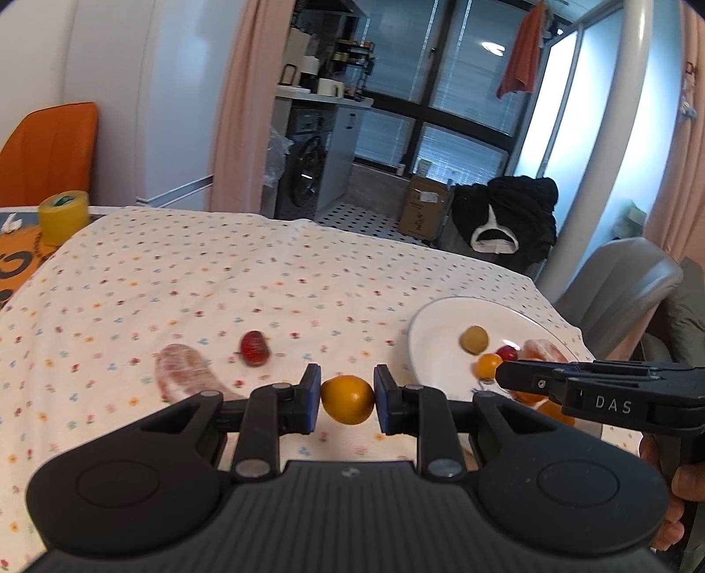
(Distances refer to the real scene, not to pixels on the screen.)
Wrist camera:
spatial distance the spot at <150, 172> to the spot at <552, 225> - 137 cm
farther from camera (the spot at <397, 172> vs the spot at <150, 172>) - the spot at <397, 172>
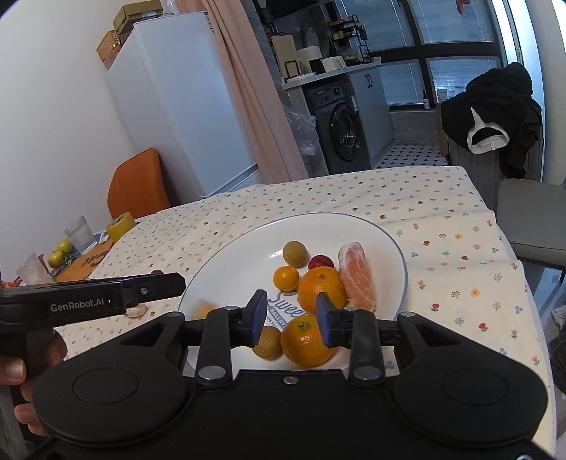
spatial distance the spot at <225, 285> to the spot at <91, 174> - 135 cm
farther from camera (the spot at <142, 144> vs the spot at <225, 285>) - the spot at <142, 144>
